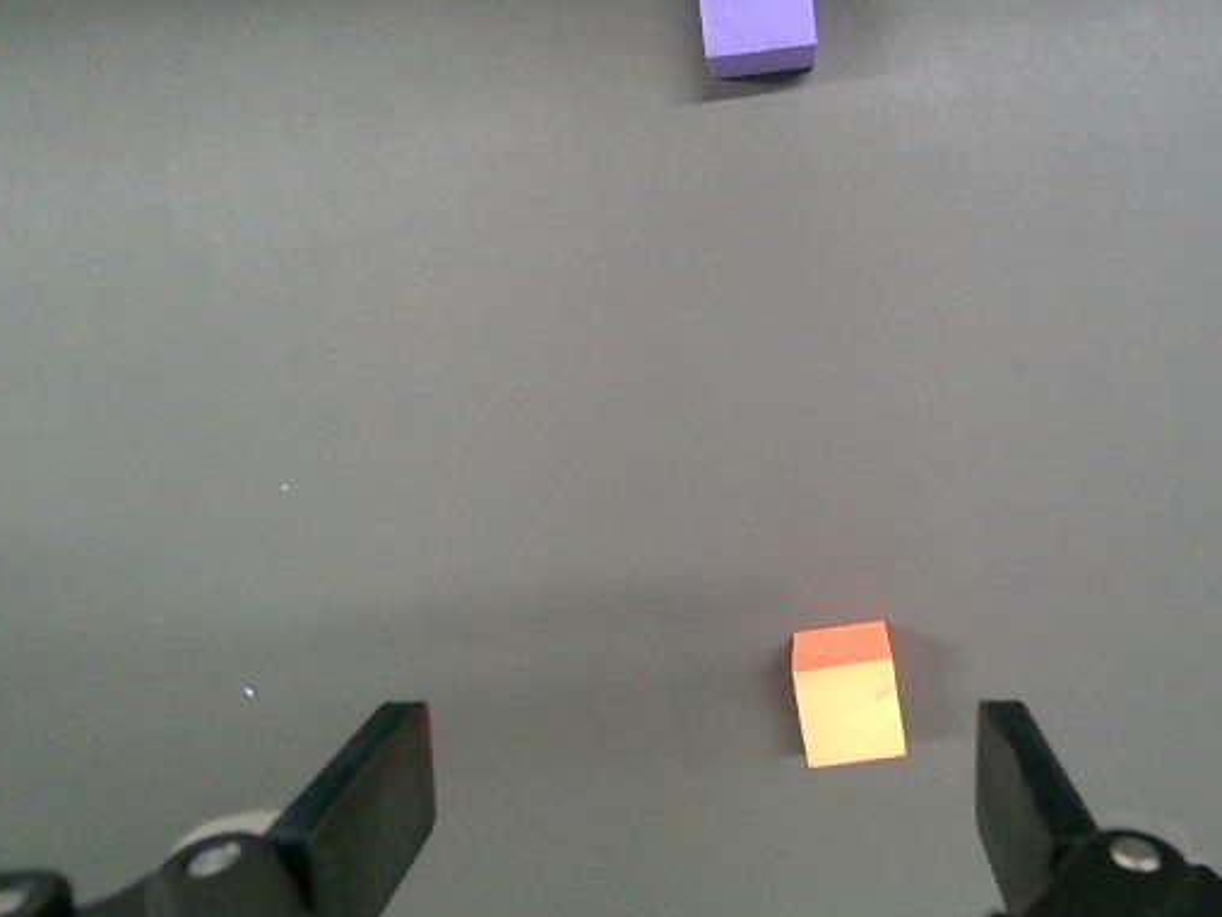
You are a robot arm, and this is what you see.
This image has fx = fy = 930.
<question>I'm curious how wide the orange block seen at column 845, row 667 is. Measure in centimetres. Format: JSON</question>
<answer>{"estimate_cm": 6.3}</answer>
